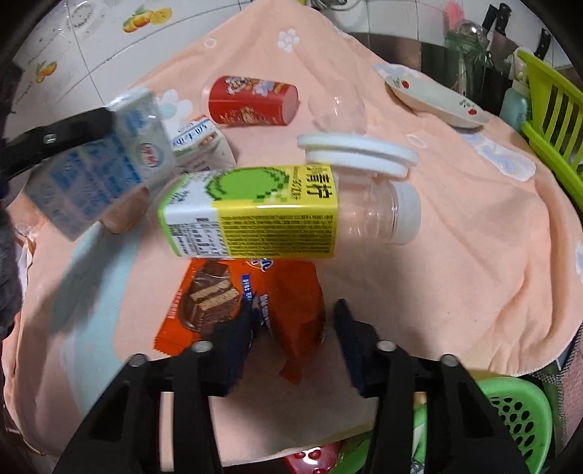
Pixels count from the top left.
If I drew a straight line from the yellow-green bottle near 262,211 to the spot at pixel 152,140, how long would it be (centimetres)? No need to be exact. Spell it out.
nine centimetres
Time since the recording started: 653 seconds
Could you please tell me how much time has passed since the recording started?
653 seconds
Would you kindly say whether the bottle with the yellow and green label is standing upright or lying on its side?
It is lying on its side.
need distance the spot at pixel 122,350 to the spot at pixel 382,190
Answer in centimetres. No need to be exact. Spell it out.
twenty-two centimetres
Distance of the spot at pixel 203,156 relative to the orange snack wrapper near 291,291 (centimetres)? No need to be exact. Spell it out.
sixteen centimetres
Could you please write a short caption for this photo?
A robot's wrist camera looks over a cluttered table covered with a pink cloth, with bottles, packages and dishes on it.
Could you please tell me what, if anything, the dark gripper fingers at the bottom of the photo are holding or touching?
They appear to be at or just above the orange wrapper, but it isn't clear whether they are gripping it.
